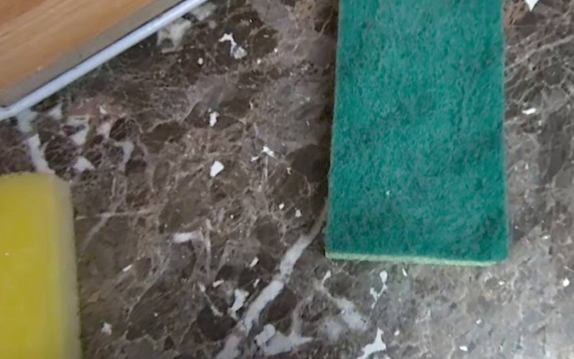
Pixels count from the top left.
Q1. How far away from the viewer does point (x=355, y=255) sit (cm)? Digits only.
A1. 16.5

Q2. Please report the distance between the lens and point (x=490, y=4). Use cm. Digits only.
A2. 18.0

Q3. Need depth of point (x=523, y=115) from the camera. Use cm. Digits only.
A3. 18.9

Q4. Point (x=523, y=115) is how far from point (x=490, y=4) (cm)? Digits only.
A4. 4.7

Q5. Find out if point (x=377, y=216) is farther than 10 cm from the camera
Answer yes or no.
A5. yes

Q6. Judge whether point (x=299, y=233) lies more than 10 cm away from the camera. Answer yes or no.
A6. yes

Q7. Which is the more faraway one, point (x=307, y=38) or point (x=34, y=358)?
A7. point (x=307, y=38)

